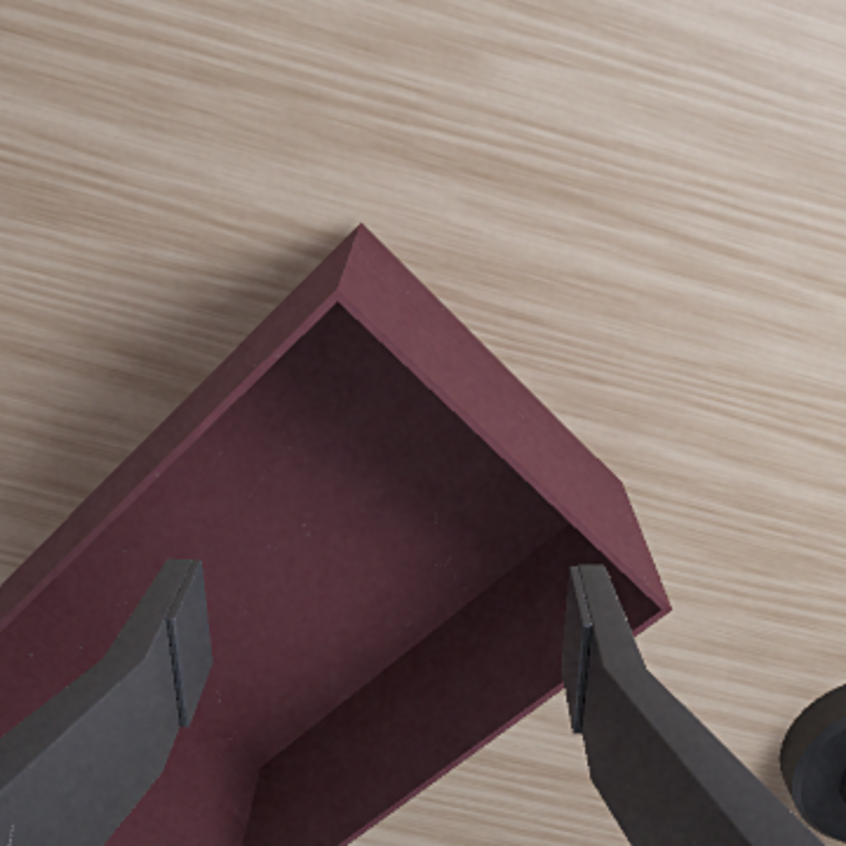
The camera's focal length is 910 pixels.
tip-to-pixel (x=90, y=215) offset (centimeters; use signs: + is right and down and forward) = [-11.9, -4.0, +18.8]
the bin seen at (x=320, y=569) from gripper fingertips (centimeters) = 22.2
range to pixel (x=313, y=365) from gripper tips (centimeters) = 19.1
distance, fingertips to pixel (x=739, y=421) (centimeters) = 23.5
